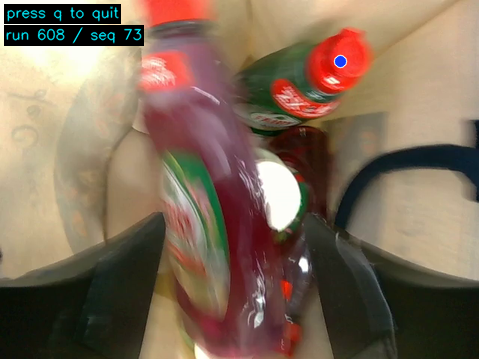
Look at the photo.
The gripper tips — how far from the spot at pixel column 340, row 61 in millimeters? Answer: About 99 millimetres.
